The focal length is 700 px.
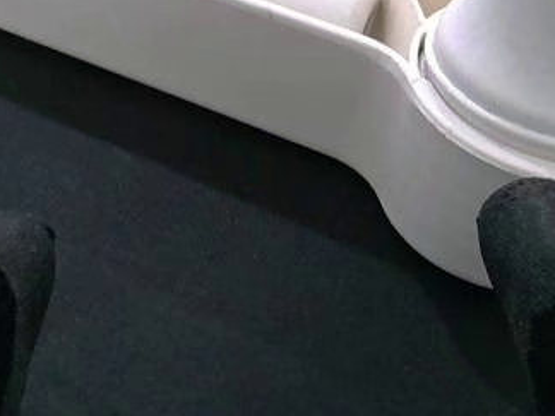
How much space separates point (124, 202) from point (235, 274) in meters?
0.03

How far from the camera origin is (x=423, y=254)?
150mm

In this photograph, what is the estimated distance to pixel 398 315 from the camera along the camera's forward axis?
15.0 cm

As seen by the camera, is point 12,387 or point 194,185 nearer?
point 12,387

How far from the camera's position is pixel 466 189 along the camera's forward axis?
0.425ft

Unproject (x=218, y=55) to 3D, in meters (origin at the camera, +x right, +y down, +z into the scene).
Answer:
(-0.014, -0.034, 0.159)

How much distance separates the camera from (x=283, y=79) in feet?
0.51

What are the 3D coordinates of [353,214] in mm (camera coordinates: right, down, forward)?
(17, 2, 166)

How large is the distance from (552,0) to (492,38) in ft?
0.04

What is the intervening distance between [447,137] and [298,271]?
47mm

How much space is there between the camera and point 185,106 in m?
0.18

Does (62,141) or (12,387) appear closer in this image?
(12,387)

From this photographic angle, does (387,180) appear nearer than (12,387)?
No

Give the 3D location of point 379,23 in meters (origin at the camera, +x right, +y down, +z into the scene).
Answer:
(0.024, -0.044, 0.170)

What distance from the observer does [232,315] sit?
5.77 inches

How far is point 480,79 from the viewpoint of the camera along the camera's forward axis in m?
0.12

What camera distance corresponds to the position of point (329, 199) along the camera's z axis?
6.66 inches

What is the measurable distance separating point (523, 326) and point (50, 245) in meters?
0.06

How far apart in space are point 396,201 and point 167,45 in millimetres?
64

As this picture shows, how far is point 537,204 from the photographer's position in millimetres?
91
